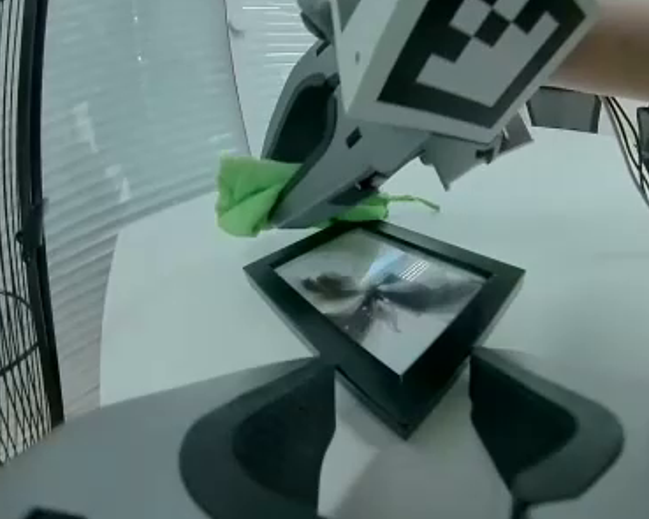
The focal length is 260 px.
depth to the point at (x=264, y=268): 193 mm
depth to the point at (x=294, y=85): 148 mm
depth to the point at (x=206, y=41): 376 mm
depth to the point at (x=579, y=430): 28 mm
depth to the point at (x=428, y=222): 229 mm
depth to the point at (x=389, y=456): 88 mm
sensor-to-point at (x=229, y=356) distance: 152 mm
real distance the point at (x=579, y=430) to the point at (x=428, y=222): 218 mm
